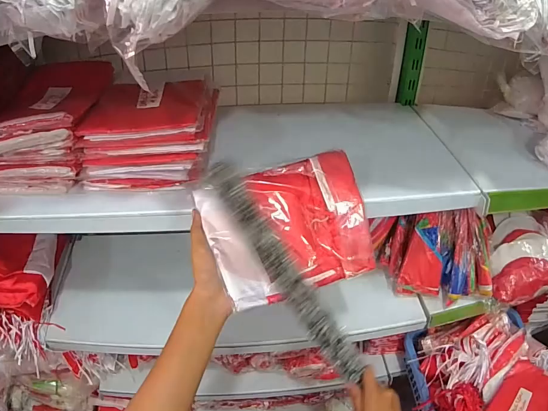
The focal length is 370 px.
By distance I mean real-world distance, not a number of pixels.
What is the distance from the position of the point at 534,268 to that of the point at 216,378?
3.027ft

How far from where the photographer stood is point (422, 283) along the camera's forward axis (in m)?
0.771

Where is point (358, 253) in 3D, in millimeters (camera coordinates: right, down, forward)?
(119, 69, 514)

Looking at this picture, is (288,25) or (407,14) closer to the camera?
(407,14)

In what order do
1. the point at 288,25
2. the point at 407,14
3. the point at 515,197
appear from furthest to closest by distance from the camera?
the point at 288,25 → the point at 515,197 → the point at 407,14

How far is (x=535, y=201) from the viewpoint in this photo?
578 mm

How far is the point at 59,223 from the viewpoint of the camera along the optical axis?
53.6cm

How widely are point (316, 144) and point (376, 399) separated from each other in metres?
0.426

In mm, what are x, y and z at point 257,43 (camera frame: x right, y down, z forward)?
(-38, -335, 719)

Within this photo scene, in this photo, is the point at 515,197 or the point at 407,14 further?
the point at 515,197

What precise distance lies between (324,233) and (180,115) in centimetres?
26.8

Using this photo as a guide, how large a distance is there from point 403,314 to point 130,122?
671mm

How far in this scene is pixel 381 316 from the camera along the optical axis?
2.516ft

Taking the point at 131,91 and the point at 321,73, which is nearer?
the point at 131,91

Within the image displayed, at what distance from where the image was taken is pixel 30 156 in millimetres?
486

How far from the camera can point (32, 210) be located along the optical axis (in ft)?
1.713

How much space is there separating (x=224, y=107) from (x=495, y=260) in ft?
2.379

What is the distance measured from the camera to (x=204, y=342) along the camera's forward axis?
402 millimetres

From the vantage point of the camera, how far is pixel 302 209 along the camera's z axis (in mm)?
511

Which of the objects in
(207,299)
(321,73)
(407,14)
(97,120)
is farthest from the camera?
(321,73)

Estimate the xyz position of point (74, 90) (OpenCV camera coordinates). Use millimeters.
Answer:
(-374, -205, 591)

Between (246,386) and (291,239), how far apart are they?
73.3 centimetres

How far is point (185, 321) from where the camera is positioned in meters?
0.409
